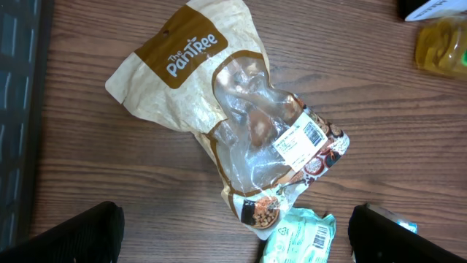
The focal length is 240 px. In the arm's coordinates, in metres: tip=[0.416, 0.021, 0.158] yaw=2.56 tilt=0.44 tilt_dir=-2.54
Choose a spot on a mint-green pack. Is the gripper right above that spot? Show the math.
Mint-green pack: pixel (300, 238)
Going straight down, the gripper lands at: (206, 155)
Offset right in the image ~ 0.102 m
Offset up in the image ~ -0.091 m
Image right, in the arm's axes = (cos(yaw), sin(yaw)) = (cos(2.56), sin(2.56)) = (-0.836, 0.549)
Image up, in the arm's axes = (-sin(yaw), cos(yaw)) = (-0.549, -0.836)
Move = offset right * image right + offset up * image up = 0.102 * (-0.836, 0.549) + (-0.091) * (-0.549, -0.836) = (-0.035, 0.132) m
Target = tip + move = (0.416, 0.021) + (-0.035, 0.132) = (0.381, 0.153) m
Distance to move = sqrt((-0.035)**2 + 0.132**2) = 0.137 m
Lined up (within 0.02 m)? 0.137 >= 0.02, so no
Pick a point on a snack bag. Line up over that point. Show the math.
Snack bag: pixel (188, 83)
Going straight down, the gripper lands at: (206, 155)
Offset right in the image ~ -0.018 m
Offset up in the image ~ 0.068 m
Image right, in the arm's axes = (cos(yaw), sin(yaw)) = (cos(2.56), sin(2.56)) = (-0.836, 0.549)
Image up, in the arm's axes = (-sin(yaw), cos(yaw)) = (-0.549, -0.836)
Move = offset right * image right + offset up * image up = -0.018 * (-0.836, 0.549) + 0.068 * (-0.549, -0.836) = (-0.022, -0.067) m
Target = tip + move = (0.416, 0.021) + (-0.022, -0.067) = (0.394, -0.046) m
Distance to move = sqrt((-0.022)**2 + (-0.067)**2) = 0.071 m
Lined up already (within 0.02 m)? 0.071 >= 0.02, so no
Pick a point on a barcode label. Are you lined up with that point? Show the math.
Barcode label: pixel (322, 233)
Going straight down, the gripper lands at: (206, 155)
Offset right in the image ~ 0.128 m
Offset up in the image ~ -0.087 m
Image right, in the arm's axes = (cos(yaw), sin(yaw)) = (cos(2.56), sin(2.56)) = (-0.836, 0.549)
Image up, in the arm's axes = (-sin(yaw), cos(yaw)) = (-0.549, -0.836)
Move = offset right * image right + offset up * image up = 0.128 * (-0.836, 0.549) + (-0.087) * (-0.549, -0.836) = (-0.059, 0.143) m
Target = tip + move = (0.416, 0.021) + (-0.059, 0.143) = (0.357, 0.164) m
Distance to move = sqrt((-0.059)**2 + 0.143**2) = 0.155 m
Lined up (within 0.02 m)? 0.155 >= 0.02, so no
